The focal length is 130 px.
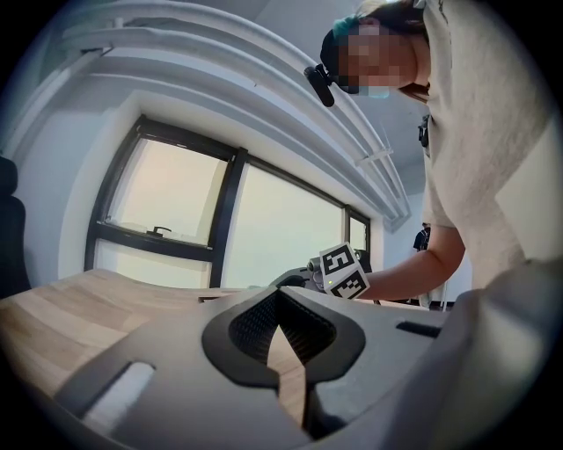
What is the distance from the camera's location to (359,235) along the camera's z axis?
2106mm

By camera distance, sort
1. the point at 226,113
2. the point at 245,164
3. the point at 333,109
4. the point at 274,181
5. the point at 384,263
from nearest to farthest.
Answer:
the point at 226,113, the point at 333,109, the point at 245,164, the point at 274,181, the point at 384,263

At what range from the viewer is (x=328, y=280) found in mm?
187

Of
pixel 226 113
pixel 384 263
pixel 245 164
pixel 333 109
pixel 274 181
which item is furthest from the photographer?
pixel 384 263

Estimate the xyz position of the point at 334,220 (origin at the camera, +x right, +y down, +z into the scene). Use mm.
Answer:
(775, -14, 1783)

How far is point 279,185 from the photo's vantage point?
1.32 metres

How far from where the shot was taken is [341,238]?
1.82 metres

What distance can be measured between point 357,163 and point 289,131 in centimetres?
81.4

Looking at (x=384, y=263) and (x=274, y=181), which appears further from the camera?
(x=384, y=263)

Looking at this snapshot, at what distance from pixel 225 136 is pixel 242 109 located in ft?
0.81

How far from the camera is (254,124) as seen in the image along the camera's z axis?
846 mm

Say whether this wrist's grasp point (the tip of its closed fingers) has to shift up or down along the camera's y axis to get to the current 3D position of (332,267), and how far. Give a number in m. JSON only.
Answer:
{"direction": "down", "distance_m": 0.024}

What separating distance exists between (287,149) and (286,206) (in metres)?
0.54

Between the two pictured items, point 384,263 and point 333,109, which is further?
point 384,263

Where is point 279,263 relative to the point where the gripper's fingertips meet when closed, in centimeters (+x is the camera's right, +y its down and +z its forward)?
(-0.9, 34.2, 110.3)

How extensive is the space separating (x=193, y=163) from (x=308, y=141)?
1.02 m

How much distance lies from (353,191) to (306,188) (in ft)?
2.08

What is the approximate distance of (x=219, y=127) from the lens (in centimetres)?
81.0

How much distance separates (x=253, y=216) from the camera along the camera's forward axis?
1.13 m

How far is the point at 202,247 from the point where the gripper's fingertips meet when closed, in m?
0.90

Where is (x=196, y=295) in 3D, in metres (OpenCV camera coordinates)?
(-0.343, 0.310, 0.457)

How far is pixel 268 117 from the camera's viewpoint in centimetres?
91.5

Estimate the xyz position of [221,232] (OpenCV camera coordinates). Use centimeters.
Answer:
(-40.4, 7.9, 87.8)

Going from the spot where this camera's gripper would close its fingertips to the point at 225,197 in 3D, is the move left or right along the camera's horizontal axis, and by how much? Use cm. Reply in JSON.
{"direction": "left", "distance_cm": 40.0}

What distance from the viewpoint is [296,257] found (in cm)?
133.3

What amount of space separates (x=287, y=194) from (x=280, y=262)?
0.69m

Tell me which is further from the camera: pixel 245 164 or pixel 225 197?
pixel 245 164
